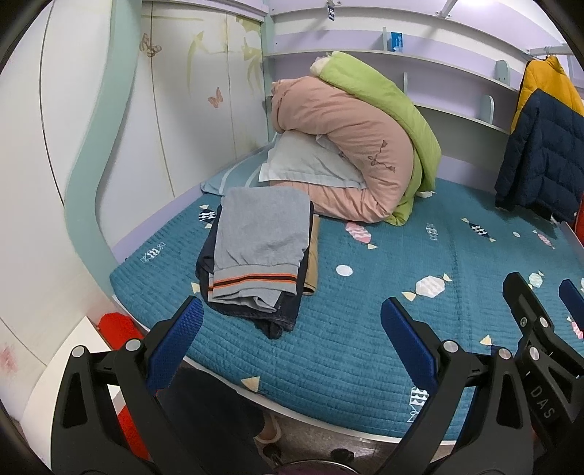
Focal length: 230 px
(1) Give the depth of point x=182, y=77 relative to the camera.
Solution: around 22.8 in
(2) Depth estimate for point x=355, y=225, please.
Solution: around 27.5 in
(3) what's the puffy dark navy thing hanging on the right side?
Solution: a padded jacket
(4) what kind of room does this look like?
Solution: it looks like a bedroom with a built-in bed surrounded by panels and shelves.
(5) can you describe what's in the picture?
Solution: a black robot gripper is in front of a bed with a teal quilted cover, folded clothes, and a heap of pink and green bedding, with shelves and hanging jackets around it.
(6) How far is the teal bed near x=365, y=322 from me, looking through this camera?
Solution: around 16.6 in
